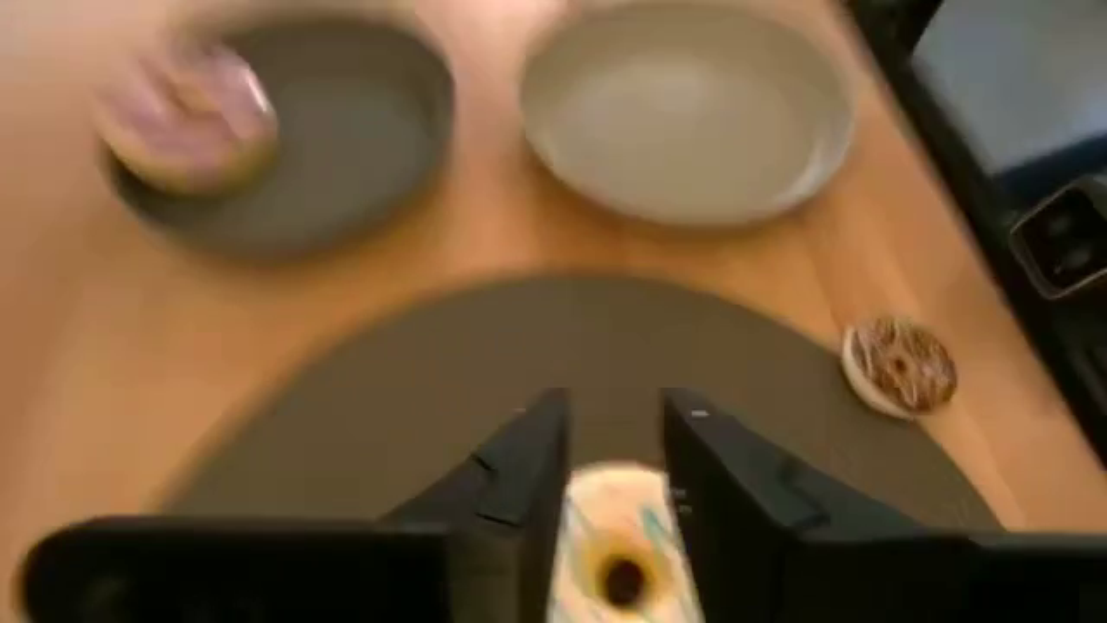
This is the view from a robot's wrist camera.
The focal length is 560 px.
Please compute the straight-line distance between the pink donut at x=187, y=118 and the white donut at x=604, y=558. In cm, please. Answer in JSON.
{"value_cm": 30.3}

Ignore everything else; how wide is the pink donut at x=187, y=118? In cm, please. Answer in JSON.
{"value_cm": 8.7}

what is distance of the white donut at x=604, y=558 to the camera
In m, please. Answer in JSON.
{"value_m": 0.204}

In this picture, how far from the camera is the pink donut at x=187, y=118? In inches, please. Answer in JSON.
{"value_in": 11.6}

